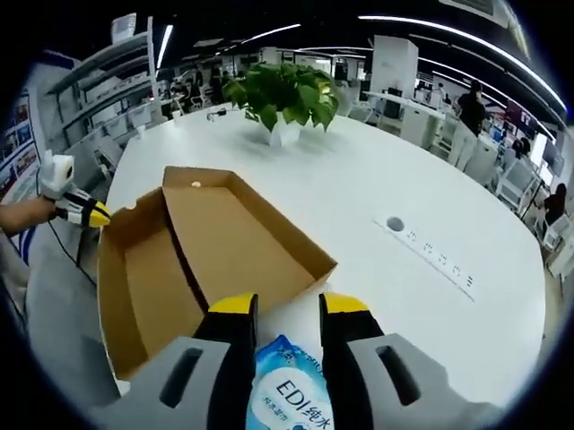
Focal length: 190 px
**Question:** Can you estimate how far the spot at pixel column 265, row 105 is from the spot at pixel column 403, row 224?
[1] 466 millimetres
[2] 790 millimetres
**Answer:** [1] 466 millimetres

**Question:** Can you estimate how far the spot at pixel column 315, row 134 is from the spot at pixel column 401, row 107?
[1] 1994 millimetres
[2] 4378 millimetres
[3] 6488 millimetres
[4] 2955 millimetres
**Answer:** [2] 4378 millimetres

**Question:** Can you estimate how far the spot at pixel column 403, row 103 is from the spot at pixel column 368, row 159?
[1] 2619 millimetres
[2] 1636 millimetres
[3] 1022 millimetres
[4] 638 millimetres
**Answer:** [1] 2619 millimetres

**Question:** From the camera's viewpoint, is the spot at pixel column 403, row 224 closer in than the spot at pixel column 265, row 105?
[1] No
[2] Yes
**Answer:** [2] Yes

